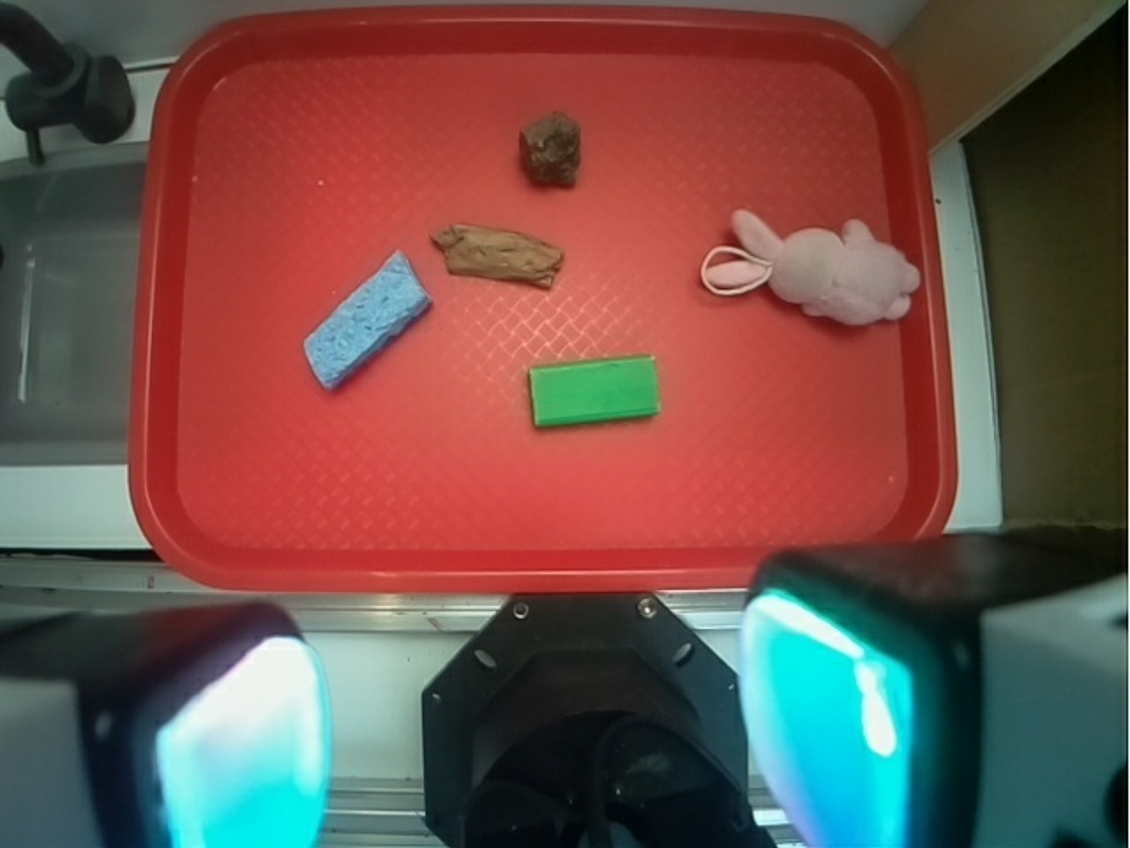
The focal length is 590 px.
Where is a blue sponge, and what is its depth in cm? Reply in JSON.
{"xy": [364, 322], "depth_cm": 28.4}
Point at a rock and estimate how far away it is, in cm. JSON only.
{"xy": [549, 151], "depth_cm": 28.5}
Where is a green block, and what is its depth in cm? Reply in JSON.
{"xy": [594, 391], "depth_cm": 28.6}
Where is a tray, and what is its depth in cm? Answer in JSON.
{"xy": [230, 497], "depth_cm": 28.8}
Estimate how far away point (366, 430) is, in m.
0.291
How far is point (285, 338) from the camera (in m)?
0.294
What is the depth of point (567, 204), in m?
0.301
